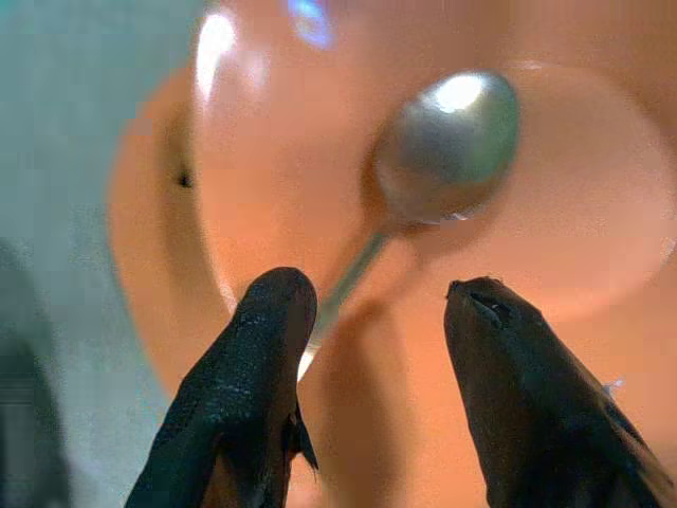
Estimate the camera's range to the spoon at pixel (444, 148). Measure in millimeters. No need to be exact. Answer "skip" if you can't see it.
The spoon at pixel (444, 148) sits 145 millimetres from the camera.
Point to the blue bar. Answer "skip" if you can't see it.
skip
